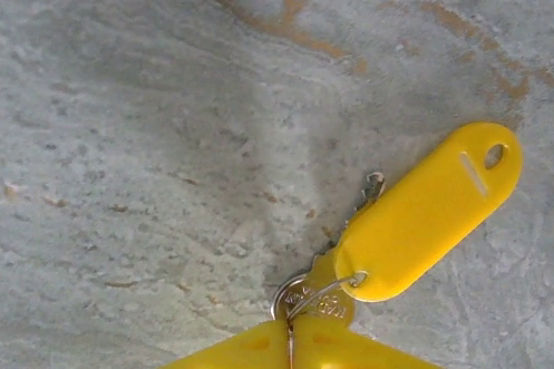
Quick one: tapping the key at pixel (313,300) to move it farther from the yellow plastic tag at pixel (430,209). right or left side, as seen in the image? right
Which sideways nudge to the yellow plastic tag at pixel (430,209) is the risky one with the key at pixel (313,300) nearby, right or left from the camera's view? left
